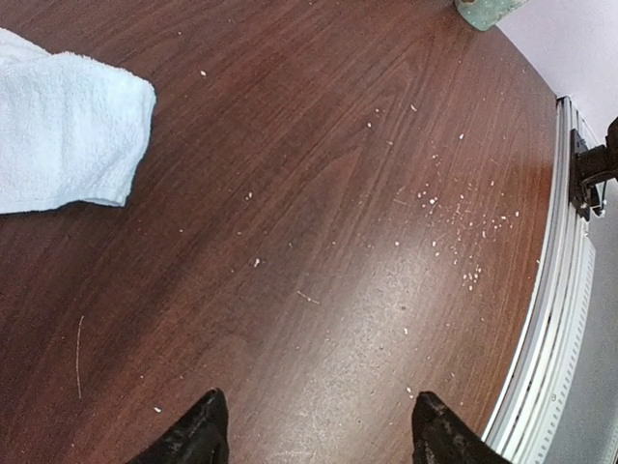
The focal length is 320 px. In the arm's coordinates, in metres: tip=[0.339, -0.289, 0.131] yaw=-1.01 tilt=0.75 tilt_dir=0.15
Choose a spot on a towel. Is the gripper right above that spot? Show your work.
Towel: at (75, 113)
Spot straight below the gripper: (257, 363)
Offset right in the picture ≈ -0.135 m
Offset up in the picture ≈ 0.142 m
Picture right, in the arm's axes = (cos(yaw), sin(yaw)) = (cos(-1.01), sin(-1.01)) = (0.532, -0.847)
Picture up, in the arm's axes = (-sin(yaw), cos(yaw)) = (0.847, 0.532)
Move = offset right × picture right + offset up × picture up = -0.135 × (0.532, -0.847) + 0.142 × (0.847, 0.532) = (0.048, 0.190) m
New position = tip + move = (0.339, -0.289) + (0.048, 0.190) = (0.387, -0.099) m
Distance to move = √(0.048² + 0.190²) = 0.196 m
Lined up (within 0.02 m)? 0.196 ≥ 0.02, so no
